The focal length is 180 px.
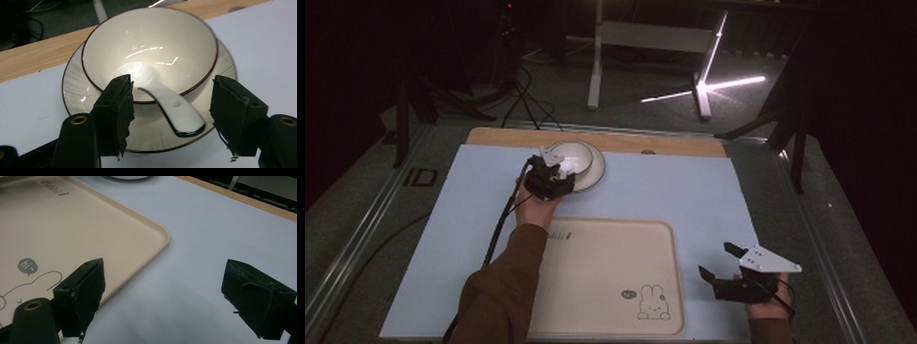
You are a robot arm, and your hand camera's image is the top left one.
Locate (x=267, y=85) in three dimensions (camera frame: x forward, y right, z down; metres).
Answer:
(0.200, 0.139, 0.001)

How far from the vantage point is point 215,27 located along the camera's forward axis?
0.875 feet

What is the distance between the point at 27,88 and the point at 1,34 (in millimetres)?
1242

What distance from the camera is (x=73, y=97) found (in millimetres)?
179

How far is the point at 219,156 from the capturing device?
0.159 m

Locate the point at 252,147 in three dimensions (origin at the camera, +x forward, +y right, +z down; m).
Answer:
(0.075, 0.046, 0.028)

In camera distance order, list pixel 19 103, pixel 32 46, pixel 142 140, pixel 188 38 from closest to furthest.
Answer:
pixel 142 140 < pixel 188 38 < pixel 19 103 < pixel 32 46

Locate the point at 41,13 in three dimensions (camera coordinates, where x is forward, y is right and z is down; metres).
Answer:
(1.524, -0.911, -0.602)

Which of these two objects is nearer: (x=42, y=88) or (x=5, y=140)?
(x=5, y=140)

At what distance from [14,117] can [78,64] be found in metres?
0.092

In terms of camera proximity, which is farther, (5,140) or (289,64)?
(289,64)

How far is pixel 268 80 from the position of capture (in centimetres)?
20.4

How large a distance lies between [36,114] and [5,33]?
1.275 metres

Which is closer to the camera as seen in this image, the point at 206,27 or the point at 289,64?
the point at 206,27

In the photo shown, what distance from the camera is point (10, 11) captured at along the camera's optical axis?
1.207 m

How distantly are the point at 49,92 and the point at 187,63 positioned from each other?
16.7 cm

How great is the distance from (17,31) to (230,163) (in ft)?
4.976

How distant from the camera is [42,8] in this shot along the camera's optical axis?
1.567 metres

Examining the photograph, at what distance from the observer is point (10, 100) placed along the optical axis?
21.5cm

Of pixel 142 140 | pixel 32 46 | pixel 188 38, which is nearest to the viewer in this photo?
pixel 142 140

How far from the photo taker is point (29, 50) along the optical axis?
29.6 cm

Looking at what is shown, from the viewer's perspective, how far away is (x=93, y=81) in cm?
13.8

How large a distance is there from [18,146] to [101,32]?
0.463 feet
